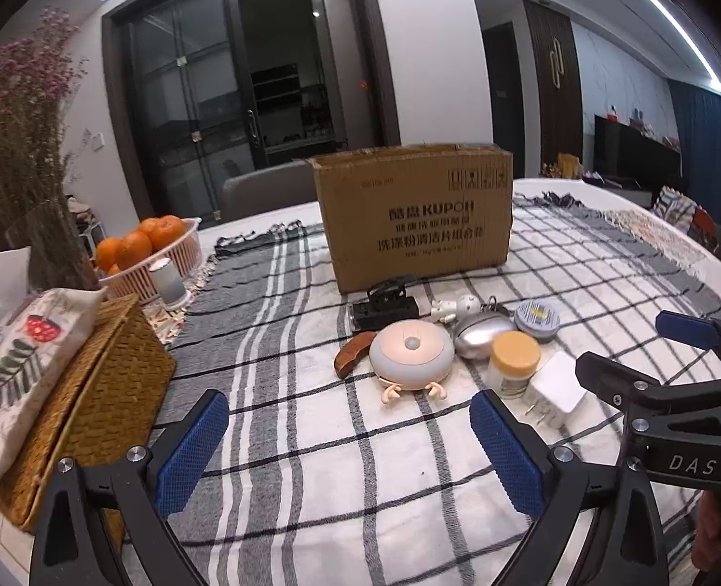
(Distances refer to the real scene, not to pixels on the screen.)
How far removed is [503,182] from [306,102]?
11.757 ft

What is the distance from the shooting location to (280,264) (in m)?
0.45

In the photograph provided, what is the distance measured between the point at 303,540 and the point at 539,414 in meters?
0.19

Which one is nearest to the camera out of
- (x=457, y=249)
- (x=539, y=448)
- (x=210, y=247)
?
(x=539, y=448)

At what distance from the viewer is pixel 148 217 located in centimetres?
140.9

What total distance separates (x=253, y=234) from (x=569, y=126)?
3.21m

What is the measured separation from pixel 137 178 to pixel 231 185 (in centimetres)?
114.7

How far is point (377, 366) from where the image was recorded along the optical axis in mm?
228

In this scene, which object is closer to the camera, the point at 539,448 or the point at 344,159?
the point at 539,448

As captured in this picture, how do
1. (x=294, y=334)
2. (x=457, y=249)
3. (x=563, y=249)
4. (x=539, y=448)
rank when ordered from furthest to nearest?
1. (x=563, y=249)
2. (x=457, y=249)
3. (x=294, y=334)
4. (x=539, y=448)

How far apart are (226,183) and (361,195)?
1.995 ft

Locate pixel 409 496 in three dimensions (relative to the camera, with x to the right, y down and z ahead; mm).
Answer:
(33, 127, 154)

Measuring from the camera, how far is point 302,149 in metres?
3.09

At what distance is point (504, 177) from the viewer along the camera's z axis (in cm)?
29.9

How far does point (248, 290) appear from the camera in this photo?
39.5 centimetres

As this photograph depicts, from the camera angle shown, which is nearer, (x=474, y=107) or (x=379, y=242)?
(x=379, y=242)

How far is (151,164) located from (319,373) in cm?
180.3

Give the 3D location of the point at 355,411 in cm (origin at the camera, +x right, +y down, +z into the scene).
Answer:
(-0.3, 9.1, 21.6)

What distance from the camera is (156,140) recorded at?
4.079 ft

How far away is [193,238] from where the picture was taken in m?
0.48

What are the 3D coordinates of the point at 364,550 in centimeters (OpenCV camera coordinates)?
(0.4, 14.9, 12.5)

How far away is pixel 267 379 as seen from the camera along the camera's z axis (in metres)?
0.25

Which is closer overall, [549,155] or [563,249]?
[563,249]
